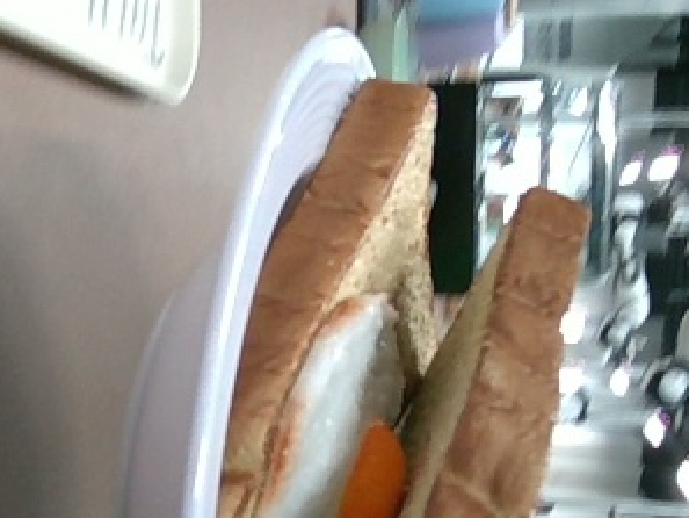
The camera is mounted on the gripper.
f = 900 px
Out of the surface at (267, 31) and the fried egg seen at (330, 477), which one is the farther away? The surface at (267, 31).
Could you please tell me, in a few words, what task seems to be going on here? Making a sandwich
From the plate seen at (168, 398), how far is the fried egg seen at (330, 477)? 5.0 cm.
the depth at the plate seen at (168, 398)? 16.6 cm.
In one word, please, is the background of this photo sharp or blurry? Blurry
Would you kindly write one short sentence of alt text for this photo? Two slices of bread with what looks like a fried egg between them sit in a pale dish on a table.
